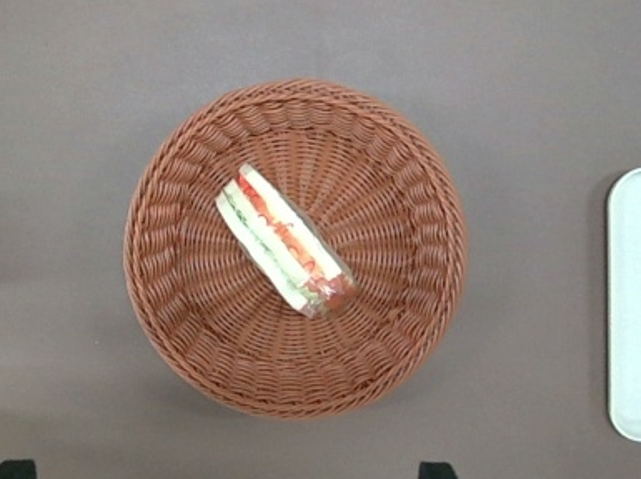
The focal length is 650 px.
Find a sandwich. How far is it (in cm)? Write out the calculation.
Position in the image: (285, 245)
Opposite edges: (254, 262), (305, 220)
Size in the image = √((305 − 254)² + (262 − 220)²) = 66 px
Physical size ≈ 5.2 cm
Depth = focal length × physical size / size in the image = 650 × 5.2 / 66 = 51.2 cm
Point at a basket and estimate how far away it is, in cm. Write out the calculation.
Position in the image: (410, 190)
Opposite edges: (174, 370), (416, 129)
Size in the image = √((416 − 174)² + (370 − 129)²) = 342 px
Physical size ≈ 29.3 cm
Depth = focal length × physical size / size in the image = 650 × 29.3 / 342 = 55.7 cm
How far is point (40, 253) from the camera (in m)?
0.611
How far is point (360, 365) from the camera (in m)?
0.592
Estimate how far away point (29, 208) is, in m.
0.605
